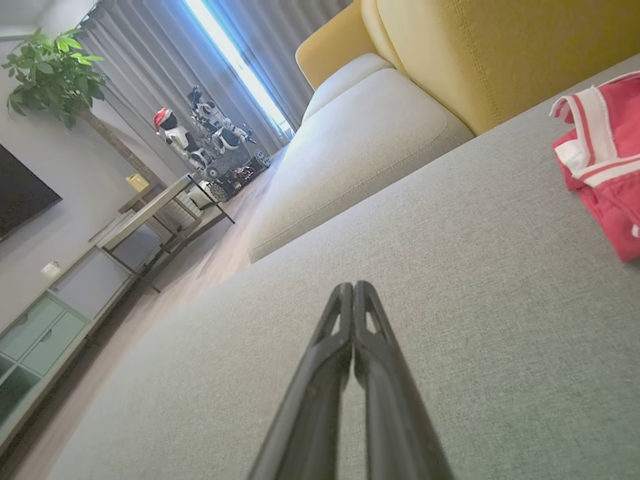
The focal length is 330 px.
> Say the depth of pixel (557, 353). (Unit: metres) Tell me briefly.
The camera is 0.17 meters from pixel (557, 353).
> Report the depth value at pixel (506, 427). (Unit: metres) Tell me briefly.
It's 0.16 meters away.
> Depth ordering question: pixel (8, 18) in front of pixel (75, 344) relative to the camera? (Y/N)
N
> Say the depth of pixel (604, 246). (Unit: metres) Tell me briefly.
Maybe 0.19 meters.
